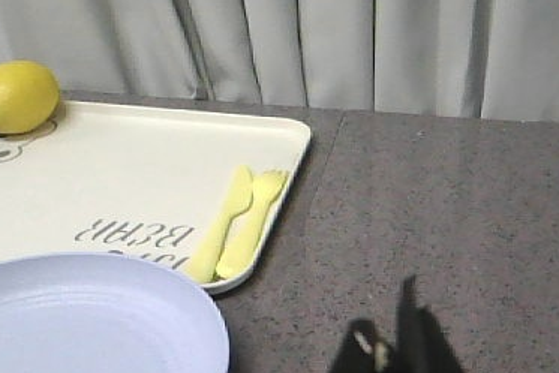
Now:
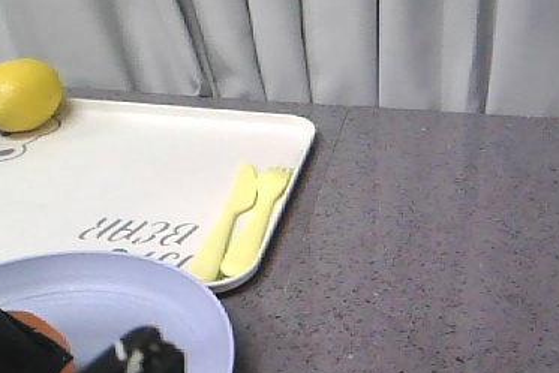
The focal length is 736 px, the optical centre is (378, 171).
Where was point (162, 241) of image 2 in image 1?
[158, 243]
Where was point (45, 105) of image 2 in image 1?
[42, 107]
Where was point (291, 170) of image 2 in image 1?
[287, 172]
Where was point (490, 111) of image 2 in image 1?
[485, 116]
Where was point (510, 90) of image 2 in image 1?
[505, 95]
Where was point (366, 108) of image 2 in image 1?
[362, 112]
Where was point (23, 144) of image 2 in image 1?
[19, 146]
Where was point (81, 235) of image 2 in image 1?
[77, 237]
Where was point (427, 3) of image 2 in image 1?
[423, 8]
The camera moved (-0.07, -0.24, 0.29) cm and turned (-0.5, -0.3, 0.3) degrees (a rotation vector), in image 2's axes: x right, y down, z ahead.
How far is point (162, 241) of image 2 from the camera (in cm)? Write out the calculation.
Same point in image 1: (158, 243)
Lens distortion: small
Without the rotation = (158, 243) rotated by (0.5, 0.3, -0.3) degrees = (163, 238)
Shift in y = 238 − 241 = -3 px, too small to triangulate
Depth ≈ 55.1 cm
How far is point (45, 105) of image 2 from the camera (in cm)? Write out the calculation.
Same point in image 1: (42, 107)
Lens distortion: small
Without the rotation = (42, 107) rotated by (0.5, 0.3, -0.3) degrees = (46, 102)
Shift in y = 102 − 105 = -3 px, too small to triangulate
Depth ≈ 68.9 cm
